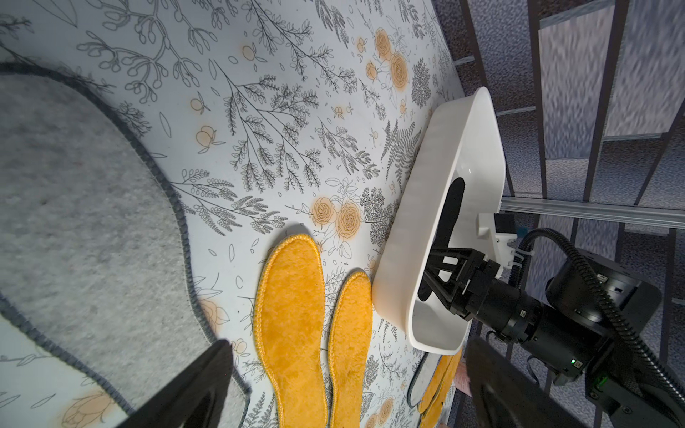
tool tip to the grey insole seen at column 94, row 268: 14.1 cm
